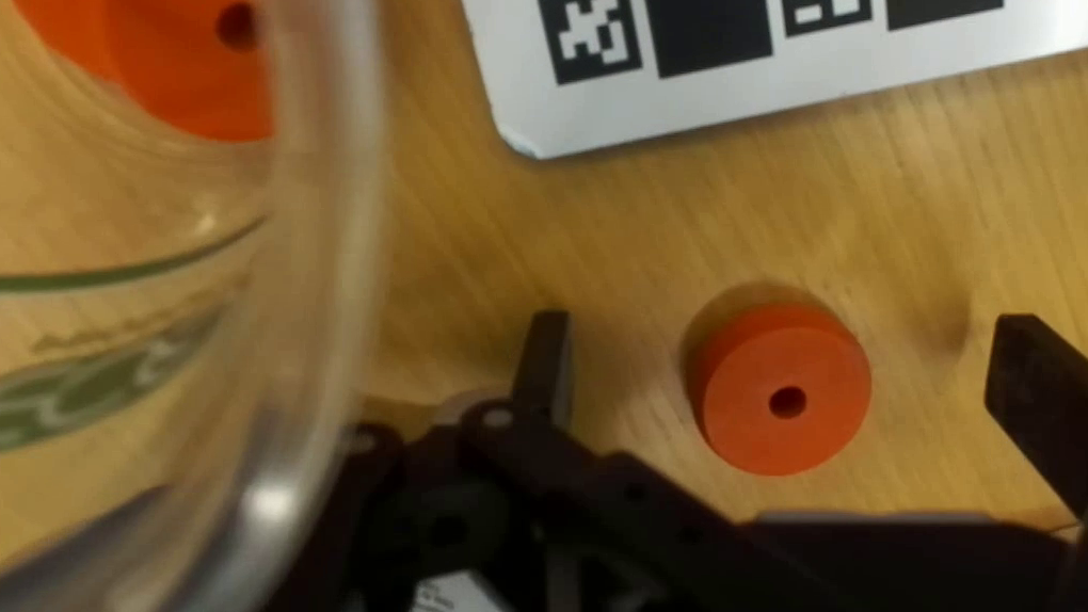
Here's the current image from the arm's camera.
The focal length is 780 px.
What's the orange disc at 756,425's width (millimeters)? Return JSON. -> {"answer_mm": 37}
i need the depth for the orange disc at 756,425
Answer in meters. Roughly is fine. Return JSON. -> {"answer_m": 0.16}
